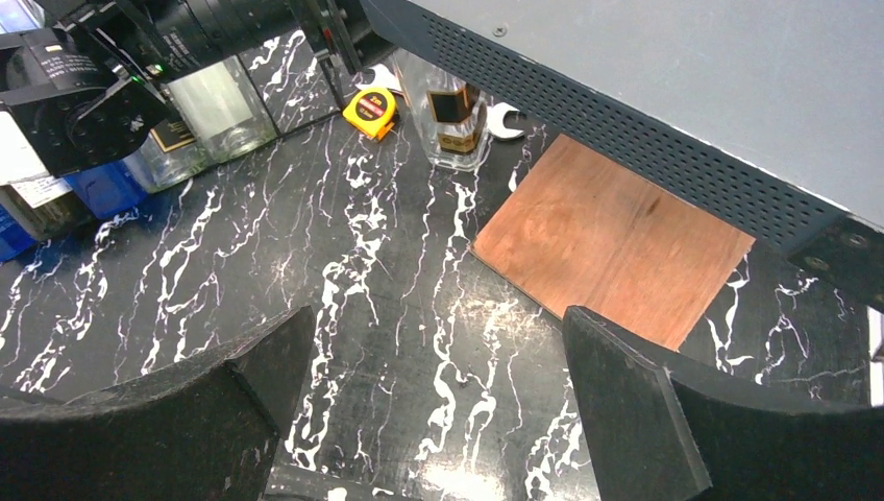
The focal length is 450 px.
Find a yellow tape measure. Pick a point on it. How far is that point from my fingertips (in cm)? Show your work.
Where the fingertips would meet: at (437, 313), depth ≈ 14.9 cm
Yellow tape measure: at (369, 112), depth ≈ 53.5 cm
Ahead = object depth − fingertip depth = 53.5 − 14.9 = 38.6 cm
Right of the fingertips ≈ -8.5 cm
Down from the fingertips ≈ -18.8 cm
Distance = √(ahead² + right² + down²) = √(38.6² + (-8.5)² + (-18.8)²) = 43.8 cm
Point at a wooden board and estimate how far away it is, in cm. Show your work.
Location: (596, 242)
Edge pixels: (510, 197), (707, 305)
Size in pixels = √((707 − 510)² + (305 − 197)²) = 225 px
Actual size ≈ 21.8 cm
Depth = focal length × actual size ÷ size in pixels = 450 × 21.8 ÷ 225 = 43.6 cm
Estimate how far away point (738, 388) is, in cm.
7.8
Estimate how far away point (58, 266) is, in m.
0.571
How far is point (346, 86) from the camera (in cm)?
57.5
